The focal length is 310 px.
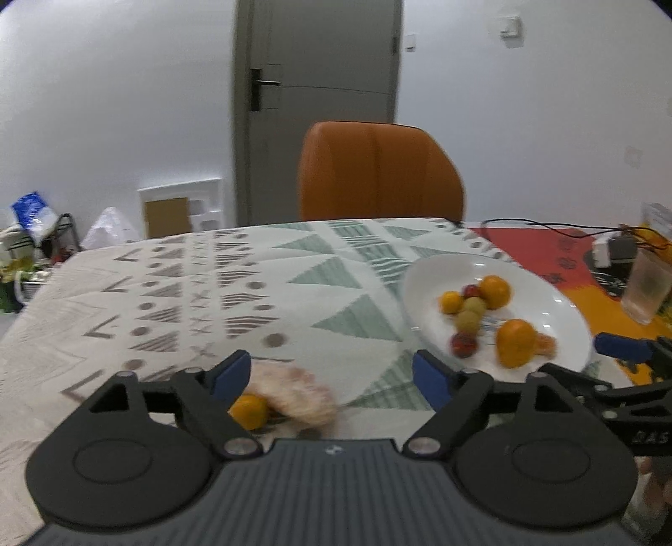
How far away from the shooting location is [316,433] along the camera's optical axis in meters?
0.192

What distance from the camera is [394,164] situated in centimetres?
77.1

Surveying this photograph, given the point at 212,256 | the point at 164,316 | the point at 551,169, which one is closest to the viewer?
the point at 164,316

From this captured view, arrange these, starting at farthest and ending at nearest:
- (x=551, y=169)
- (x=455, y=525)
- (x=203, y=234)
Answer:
(x=551, y=169) → (x=203, y=234) → (x=455, y=525)

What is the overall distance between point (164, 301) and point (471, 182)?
1.183m

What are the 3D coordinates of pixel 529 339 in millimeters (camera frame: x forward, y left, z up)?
(221, -164, -49)

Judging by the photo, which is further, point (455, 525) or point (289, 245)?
point (289, 245)

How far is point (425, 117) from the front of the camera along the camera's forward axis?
1.317 meters

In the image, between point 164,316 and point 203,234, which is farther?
point 203,234

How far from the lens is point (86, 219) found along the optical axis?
4.295 ft

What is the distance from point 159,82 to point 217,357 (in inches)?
61.35

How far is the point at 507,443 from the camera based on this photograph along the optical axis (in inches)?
2.13

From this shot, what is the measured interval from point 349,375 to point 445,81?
1381 millimetres

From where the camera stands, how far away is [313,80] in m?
1.358

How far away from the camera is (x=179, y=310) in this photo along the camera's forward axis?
288 millimetres

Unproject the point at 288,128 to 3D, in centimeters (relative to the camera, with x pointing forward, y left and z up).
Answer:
(145.8, 23.0, 77.5)

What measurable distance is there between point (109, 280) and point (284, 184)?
1.377m

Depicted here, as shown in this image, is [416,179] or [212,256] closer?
[212,256]

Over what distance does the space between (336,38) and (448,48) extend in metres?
0.591

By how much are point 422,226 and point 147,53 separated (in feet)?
5.090

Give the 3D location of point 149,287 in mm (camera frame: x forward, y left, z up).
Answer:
(320, 215, -8)

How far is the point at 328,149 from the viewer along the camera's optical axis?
2.184 ft

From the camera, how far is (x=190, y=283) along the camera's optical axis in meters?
0.330
